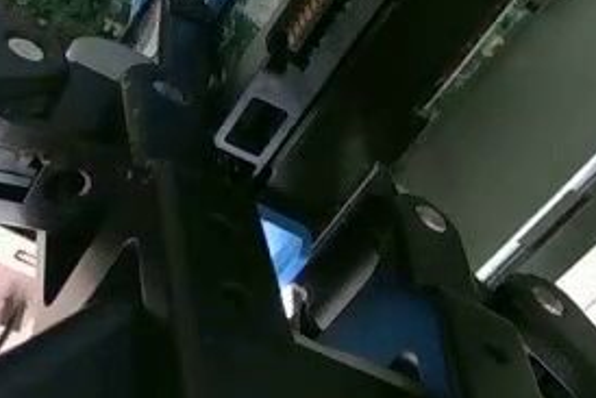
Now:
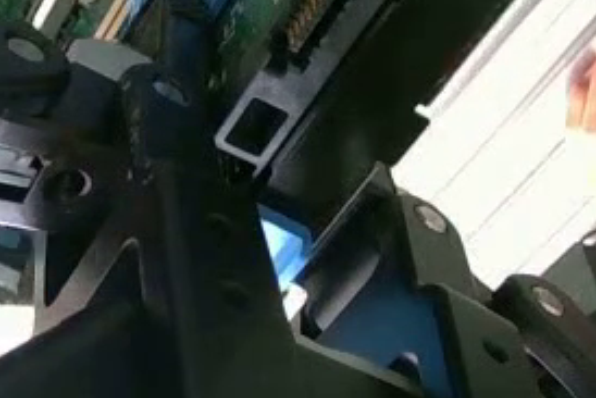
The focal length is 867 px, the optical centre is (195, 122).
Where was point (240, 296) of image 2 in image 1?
on the gripper
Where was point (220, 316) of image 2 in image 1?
on the gripper
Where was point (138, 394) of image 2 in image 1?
on the gripper
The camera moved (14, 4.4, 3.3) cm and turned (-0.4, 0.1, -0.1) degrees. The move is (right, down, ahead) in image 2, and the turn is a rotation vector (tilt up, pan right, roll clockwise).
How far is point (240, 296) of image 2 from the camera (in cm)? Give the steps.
Same point in image 1: it moves with the camera, so can't triangulate
Depth by eye ≈ 8.2 cm
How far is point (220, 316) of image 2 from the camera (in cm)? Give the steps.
Same point in image 1: it moves with the camera, so can't triangulate
Depth by eye ≈ 7.8 cm
